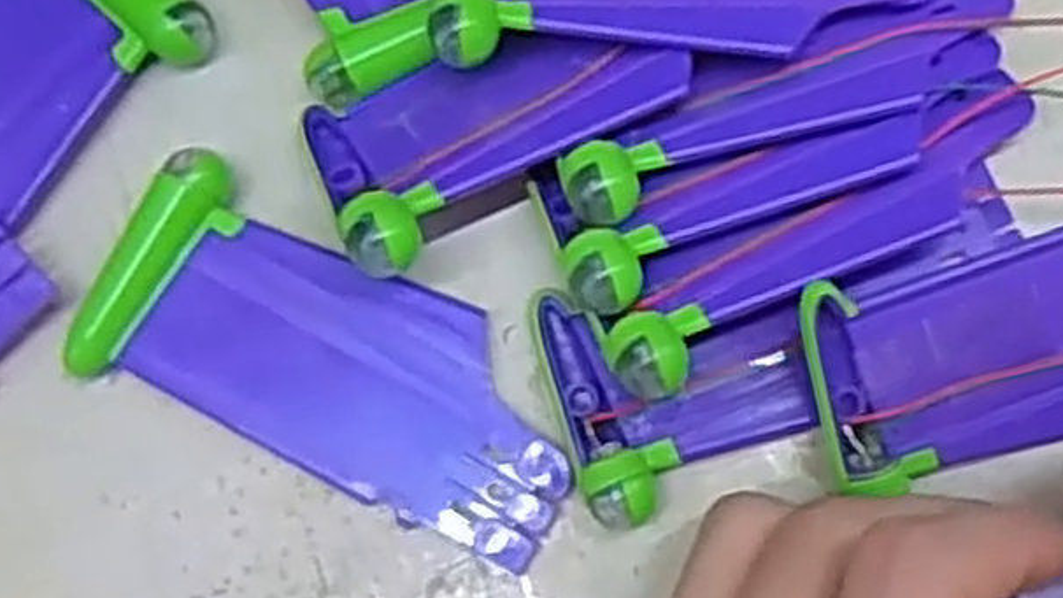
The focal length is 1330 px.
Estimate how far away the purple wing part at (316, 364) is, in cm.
23.6
